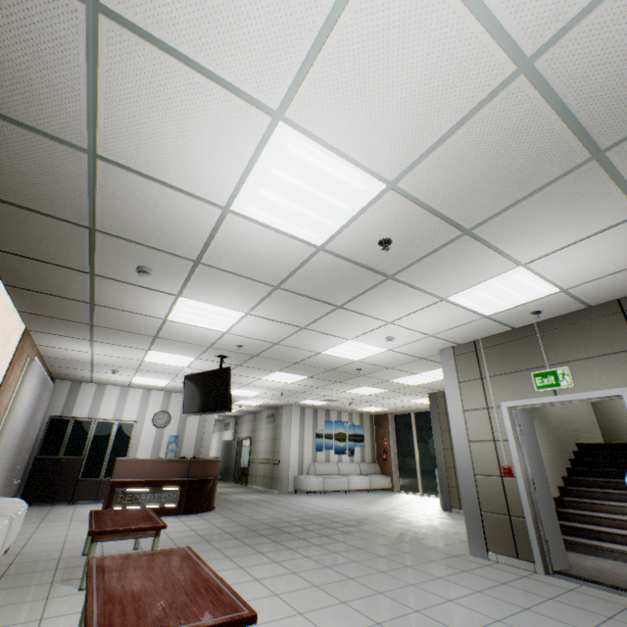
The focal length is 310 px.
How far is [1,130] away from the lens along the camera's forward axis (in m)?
2.13

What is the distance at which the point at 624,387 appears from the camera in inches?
150

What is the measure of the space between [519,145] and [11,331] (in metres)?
6.90

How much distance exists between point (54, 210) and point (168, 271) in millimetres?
1183

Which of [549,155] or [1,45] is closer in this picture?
[1,45]

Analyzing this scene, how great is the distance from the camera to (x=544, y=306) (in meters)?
4.35

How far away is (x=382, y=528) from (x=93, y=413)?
8.97 metres

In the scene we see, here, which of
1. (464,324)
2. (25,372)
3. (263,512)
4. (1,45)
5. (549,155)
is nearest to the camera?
(1,45)

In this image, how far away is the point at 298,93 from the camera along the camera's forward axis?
6.13 feet

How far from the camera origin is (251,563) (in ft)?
13.8

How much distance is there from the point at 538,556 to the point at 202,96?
6203mm

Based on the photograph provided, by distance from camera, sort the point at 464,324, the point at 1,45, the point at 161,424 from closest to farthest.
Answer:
the point at 1,45, the point at 464,324, the point at 161,424

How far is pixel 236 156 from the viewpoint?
7.45ft

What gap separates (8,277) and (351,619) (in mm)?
5385

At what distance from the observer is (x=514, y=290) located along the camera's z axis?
13.0 ft

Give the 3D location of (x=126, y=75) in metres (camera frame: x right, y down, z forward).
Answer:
(-1.07, -1.36, 1.80)

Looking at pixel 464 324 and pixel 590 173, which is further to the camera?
pixel 464 324

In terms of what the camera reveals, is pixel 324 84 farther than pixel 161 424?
No

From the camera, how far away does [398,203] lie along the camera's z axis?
265 cm

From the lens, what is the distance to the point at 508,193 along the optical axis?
2.53 m

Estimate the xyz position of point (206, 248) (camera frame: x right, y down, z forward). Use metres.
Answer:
(-1.13, -0.69, 3.32)

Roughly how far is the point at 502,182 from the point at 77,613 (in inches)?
203

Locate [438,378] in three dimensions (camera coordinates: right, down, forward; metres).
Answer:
(3.36, 1.75, 8.44)
